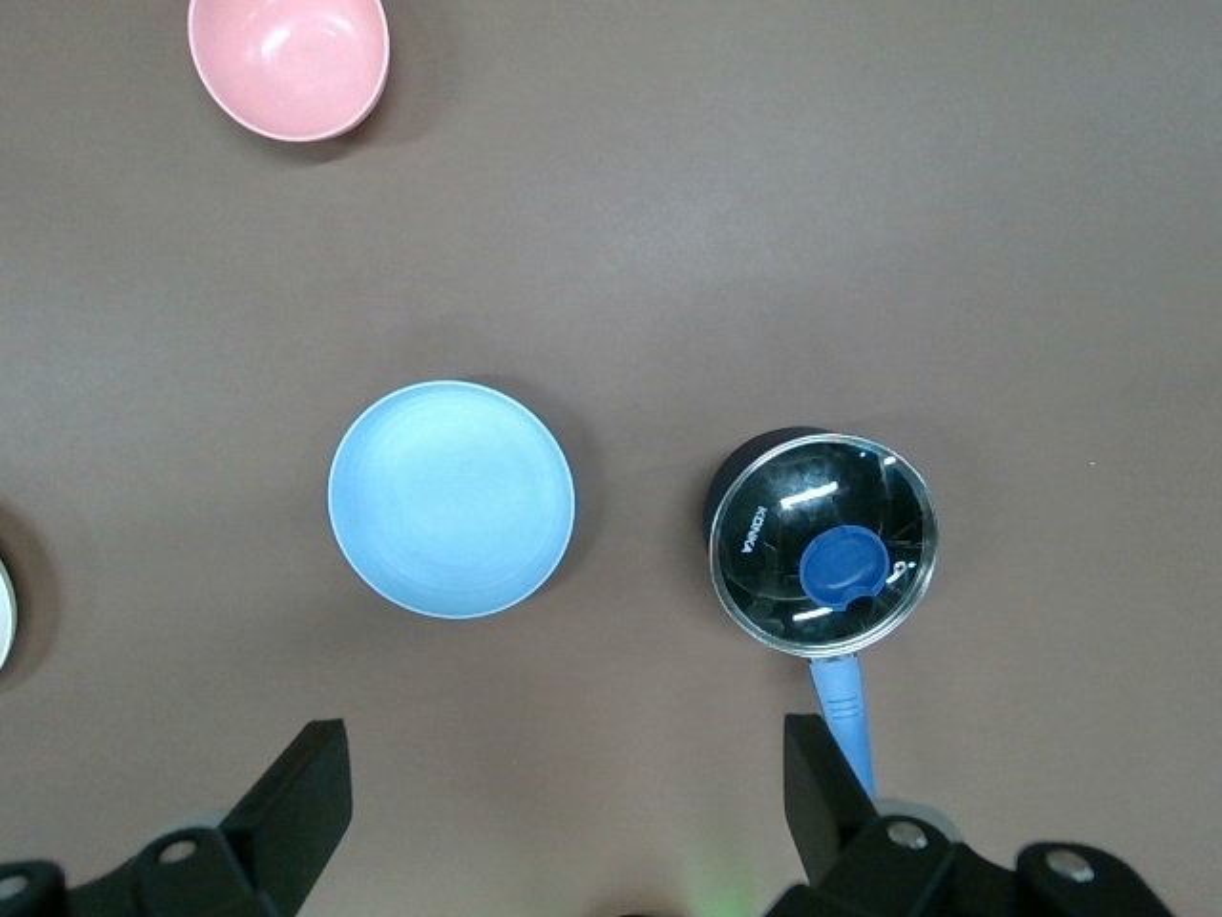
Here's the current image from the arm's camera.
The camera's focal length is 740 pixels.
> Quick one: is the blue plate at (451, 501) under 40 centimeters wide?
Yep
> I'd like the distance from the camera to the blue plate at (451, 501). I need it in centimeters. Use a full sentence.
Measured from the camera, the blue plate at (451, 501) is 62.3 centimeters away.
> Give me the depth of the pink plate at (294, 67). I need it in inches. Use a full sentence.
From the viewpoint of this photo, the pink plate at (294, 67) is 21.6 inches away.
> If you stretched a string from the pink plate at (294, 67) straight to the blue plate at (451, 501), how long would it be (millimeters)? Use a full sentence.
The actual distance between the pink plate at (294, 67) and the blue plate at (451, 501) is close to 352 millimeters.
